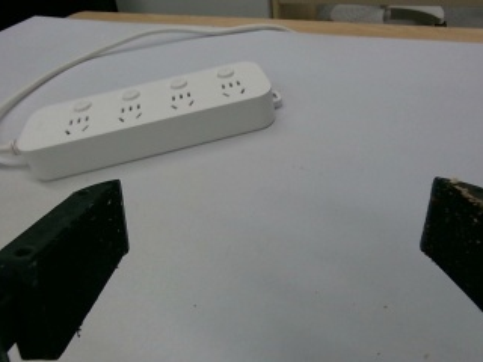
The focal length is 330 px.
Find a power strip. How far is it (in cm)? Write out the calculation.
Position in the image: (98, 131)
Edge pixels: (17, 150), (270, 91)
Apparent size = √((270 - 17)² + (150 - 91)²) = 260 px
Actual size ≈ 19.5 cm
Depth = focal length × actual size / apparent size = 330 × 19.5 / 260 = 24.8 cm
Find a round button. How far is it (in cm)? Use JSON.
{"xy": [178, 83], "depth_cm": 27.9}
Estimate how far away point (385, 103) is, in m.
0.280
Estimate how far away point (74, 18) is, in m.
0.599
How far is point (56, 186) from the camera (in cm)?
25.3
